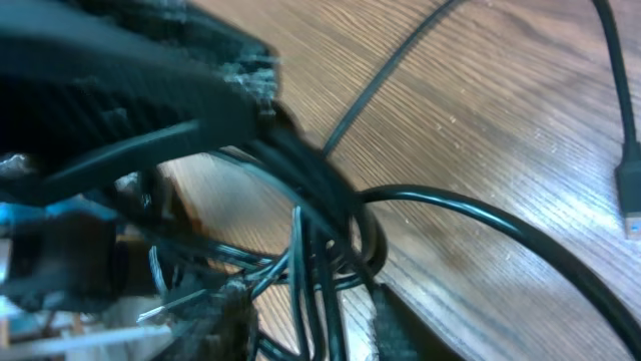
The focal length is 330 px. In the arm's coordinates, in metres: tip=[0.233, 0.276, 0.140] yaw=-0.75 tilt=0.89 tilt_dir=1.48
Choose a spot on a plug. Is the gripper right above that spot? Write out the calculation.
Plug: at (628, 169)
Where the gripper would land: (458, 275)
Offset right in the picture ≈ 0.091 m
Offset up in the picture ≈ 0.056 m
Picture right, in the arm's axes = (cos(yaw), sin(yaw)) = (cos(-0.75), sin(-0.75)) = (0.732, -0.682)
Picture up, in the arm's axes = (-sin(yaw), cos(yaw)) = (0.682, 0.732)
Move = offset right × picture right + offset up × picture up = 0.091 × (0.732, -0.682) + 0.056 × (0.682, 0.732) = (0.105, -0.021) m
Goal = tip + move = (0.233, 0.276) + (0.105, -0.021) = (0.338, 0.255) m
Distance to move = √(0.105² + (-0.021)²) = 0.107 m
Lined up (within 0.02 m)? 0.107 ≥ 0.02, so no
